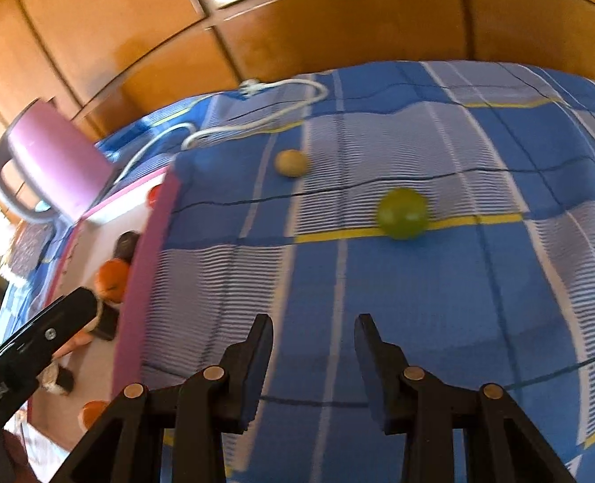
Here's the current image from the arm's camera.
1. Has point (499, 289) got more than 6 cm of space between it and the camera? Answer yes or no.
yes
2. How far does point (173, 132) lie from the point of view of this shot?
It's about 41.4 cm away.
3. What is the depth value of point (529, 225)?
13.1 cm, roughly.
